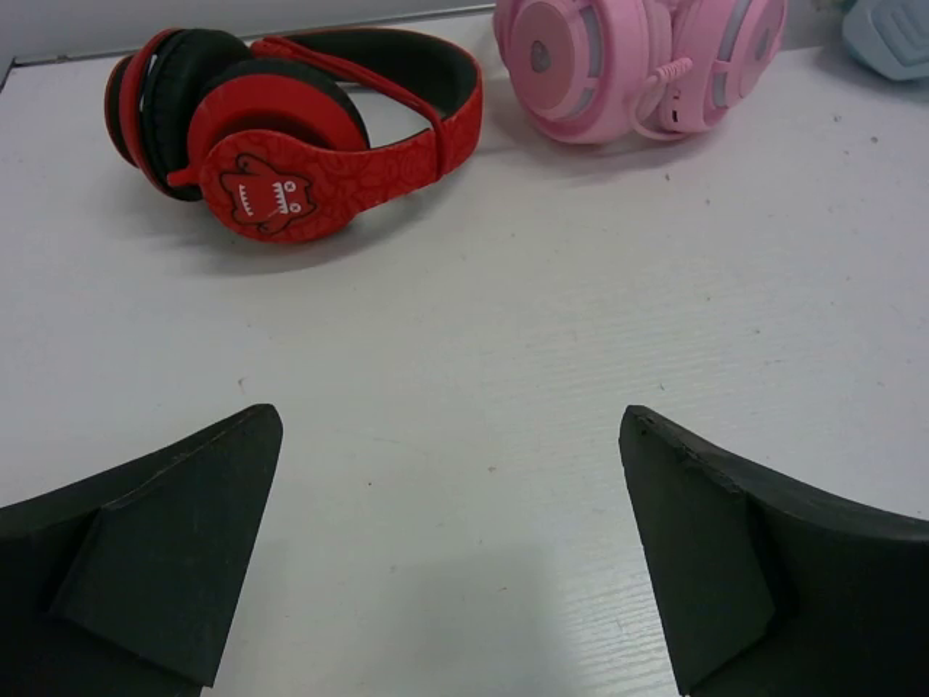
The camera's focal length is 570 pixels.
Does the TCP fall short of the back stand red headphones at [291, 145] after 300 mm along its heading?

no

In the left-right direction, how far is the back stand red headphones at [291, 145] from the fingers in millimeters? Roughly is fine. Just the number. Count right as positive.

-72

